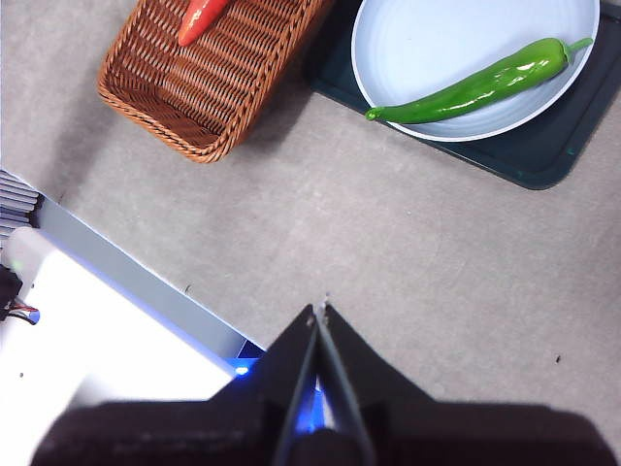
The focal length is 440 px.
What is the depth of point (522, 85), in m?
0.352
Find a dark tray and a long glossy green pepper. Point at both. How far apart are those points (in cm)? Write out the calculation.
Dark tray: pixel (543, 146), depth ~ 36.1 cm
Long glossy green pepper: pixel (475, 87), depth ~ 36.3 cm
Offset across the image ~ 7.3 cm
Depth offset = 36.3 - 36.1 = 0.2 cm
Distance = sqrt(offset across the image**2 + depth offset**2) = sqrt(7.3**2 + 0.2**2) = 7.3 cm
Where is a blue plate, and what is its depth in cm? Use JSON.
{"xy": [417, 40], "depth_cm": 41.0}
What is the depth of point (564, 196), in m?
0.354
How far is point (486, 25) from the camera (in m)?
0.392
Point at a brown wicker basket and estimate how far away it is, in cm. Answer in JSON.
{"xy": [214, 87], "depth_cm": 47.2}
